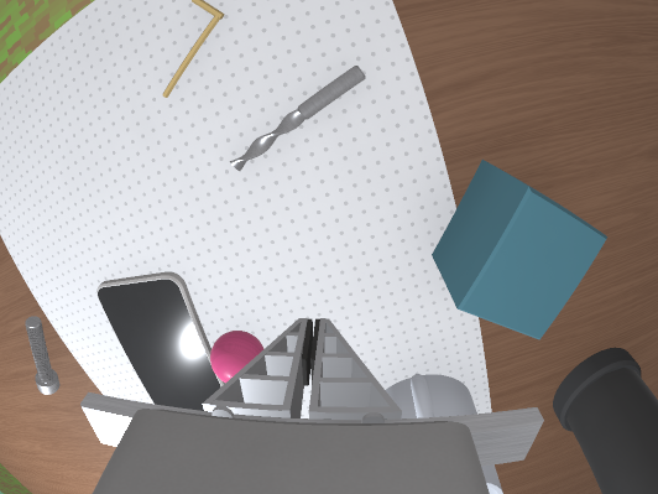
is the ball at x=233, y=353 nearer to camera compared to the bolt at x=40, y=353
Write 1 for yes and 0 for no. 1
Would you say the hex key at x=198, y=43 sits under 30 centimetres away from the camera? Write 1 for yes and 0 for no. 1
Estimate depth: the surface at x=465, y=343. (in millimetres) 249 millimetres
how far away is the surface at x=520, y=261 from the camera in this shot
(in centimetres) 15.4 centimetres
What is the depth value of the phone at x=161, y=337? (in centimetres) 24.7 centimetres
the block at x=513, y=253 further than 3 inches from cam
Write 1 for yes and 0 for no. 1
